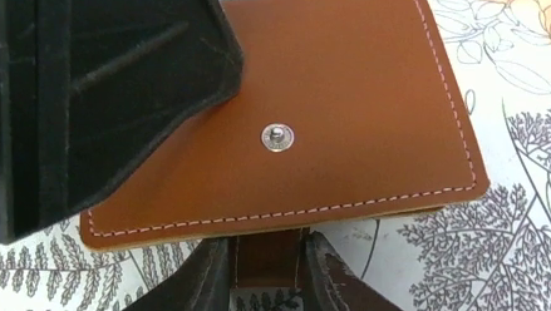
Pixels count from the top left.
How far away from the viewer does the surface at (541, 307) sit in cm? Depth: 14.9 centimetres.
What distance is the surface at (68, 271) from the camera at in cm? Around 14.9 centimetres.
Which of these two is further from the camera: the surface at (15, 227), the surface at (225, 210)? The surface at (225, 210).
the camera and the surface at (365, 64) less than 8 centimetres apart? No.
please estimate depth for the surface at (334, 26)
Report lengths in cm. Close to 16.3 centimetres.
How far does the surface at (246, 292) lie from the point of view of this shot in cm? Around 14.9 centimetres.
